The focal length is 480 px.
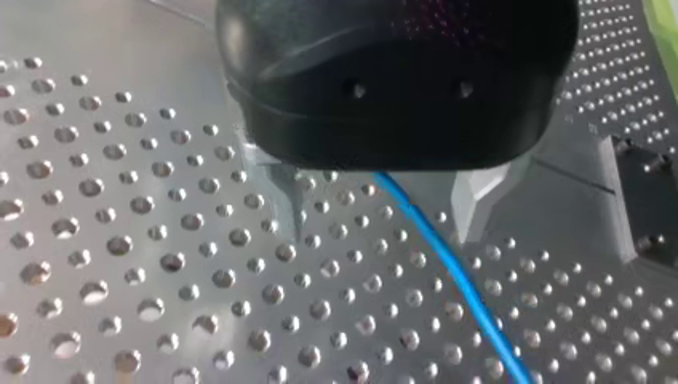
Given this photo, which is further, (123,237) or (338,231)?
(338,231)

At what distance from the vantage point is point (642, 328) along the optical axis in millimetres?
252

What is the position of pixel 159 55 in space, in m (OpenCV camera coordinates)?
(-0.091, -0.075, 0.240)

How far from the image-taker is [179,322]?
17.6cm

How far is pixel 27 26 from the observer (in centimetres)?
22.3

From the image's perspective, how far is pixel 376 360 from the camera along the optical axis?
193 millimetres

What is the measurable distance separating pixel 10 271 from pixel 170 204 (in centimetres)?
5.9

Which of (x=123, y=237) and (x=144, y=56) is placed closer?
(x=123, y=237)

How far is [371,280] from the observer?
212 millimetres

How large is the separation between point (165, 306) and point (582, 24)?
41.2 centimetres

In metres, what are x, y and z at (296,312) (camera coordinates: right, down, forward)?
(-0.019, 0.042, 0.192)

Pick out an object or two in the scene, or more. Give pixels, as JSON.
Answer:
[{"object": "blue cable", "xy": [461, 280]}]

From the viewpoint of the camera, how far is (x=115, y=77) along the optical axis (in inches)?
8.83

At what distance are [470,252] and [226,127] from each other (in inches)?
5.25

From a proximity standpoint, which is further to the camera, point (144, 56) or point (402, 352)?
point (144, 56)

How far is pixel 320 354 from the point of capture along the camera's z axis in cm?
18.7

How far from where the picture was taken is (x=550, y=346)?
0.742ft

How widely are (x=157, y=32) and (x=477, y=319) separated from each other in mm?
210
